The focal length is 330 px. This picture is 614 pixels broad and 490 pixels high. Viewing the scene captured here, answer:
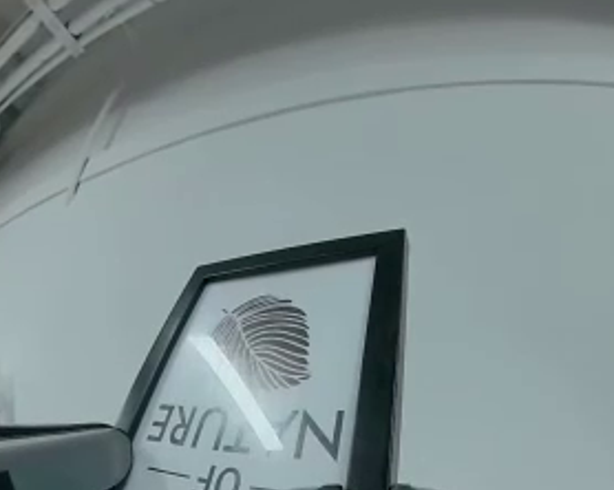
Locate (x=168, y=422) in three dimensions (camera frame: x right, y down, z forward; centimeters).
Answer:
(-6.9, 8.1, 14.2)

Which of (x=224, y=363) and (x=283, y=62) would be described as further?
(x=283, y=62)

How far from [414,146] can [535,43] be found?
2.098ft

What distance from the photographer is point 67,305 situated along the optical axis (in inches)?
42.66

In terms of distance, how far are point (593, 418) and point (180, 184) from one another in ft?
4.133

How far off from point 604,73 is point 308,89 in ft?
3.054

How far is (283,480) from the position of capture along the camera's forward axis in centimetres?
10.8

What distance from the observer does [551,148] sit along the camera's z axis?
69.3cm

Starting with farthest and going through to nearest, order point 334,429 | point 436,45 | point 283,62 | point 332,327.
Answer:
1. point 283,62
2. point 436,45
3. point 332,327
4. point 334,429

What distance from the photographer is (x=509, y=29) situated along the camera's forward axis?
0.975 m

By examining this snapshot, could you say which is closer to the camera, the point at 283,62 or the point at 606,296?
the point at 606,296

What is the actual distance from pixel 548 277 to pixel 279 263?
0.618 m

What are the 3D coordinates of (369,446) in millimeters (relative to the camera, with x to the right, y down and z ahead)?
(21, 72, 103)

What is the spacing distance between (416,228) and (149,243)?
2.607 ft

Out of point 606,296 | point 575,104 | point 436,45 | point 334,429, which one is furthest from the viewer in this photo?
point 436,45

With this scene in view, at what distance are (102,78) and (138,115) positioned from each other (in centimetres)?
90.1

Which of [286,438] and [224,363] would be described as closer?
[286,438]

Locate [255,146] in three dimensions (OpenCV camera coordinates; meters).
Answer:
(-0.161, -0.303, 1.047)

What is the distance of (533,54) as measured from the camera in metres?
0.880

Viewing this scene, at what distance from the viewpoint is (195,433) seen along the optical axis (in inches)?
5.27

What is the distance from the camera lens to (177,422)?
0.459 ft

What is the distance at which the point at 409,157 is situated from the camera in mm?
818

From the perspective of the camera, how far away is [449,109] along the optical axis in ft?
2.810
